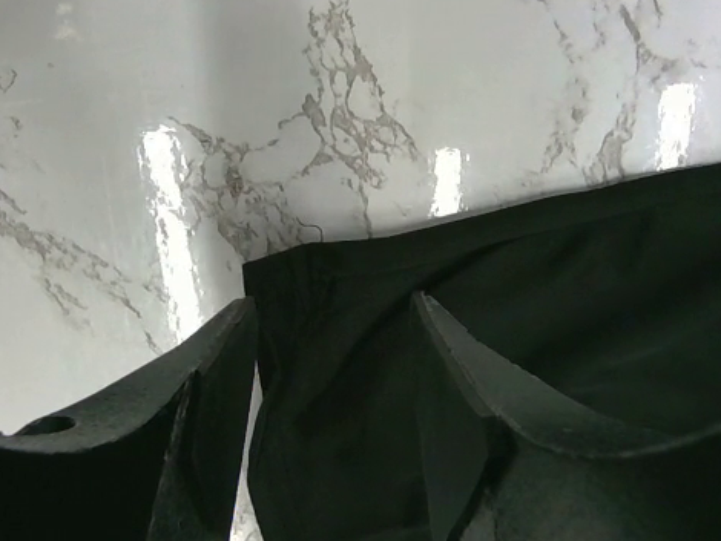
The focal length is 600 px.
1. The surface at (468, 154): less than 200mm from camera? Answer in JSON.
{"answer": true}
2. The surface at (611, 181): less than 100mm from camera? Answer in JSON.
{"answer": false}
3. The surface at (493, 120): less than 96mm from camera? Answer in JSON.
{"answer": false}
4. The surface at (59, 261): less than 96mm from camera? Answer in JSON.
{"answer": false}
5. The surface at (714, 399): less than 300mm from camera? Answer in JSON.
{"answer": true}
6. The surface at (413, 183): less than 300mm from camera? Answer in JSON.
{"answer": true}
